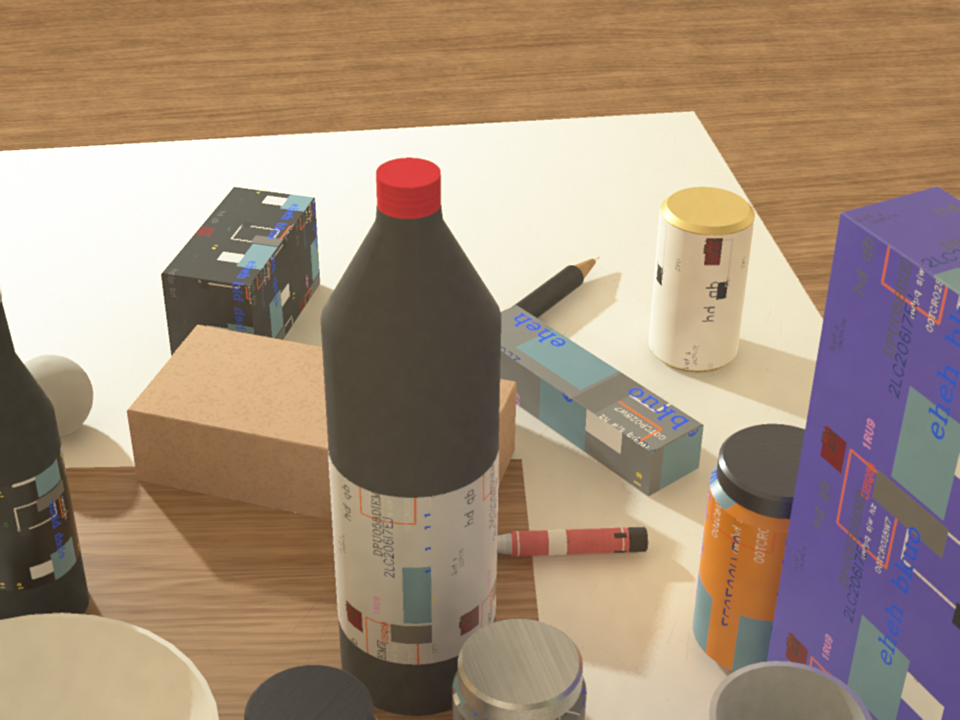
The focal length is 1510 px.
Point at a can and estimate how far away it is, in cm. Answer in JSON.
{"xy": [700, 278], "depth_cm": 105.5}
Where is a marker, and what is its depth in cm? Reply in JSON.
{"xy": [573, 541], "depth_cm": 92.9}
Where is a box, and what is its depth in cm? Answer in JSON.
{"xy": [245, 267], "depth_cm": 106.9}
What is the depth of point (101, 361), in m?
1.109
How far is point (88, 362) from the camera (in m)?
1.108
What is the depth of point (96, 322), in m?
1.152
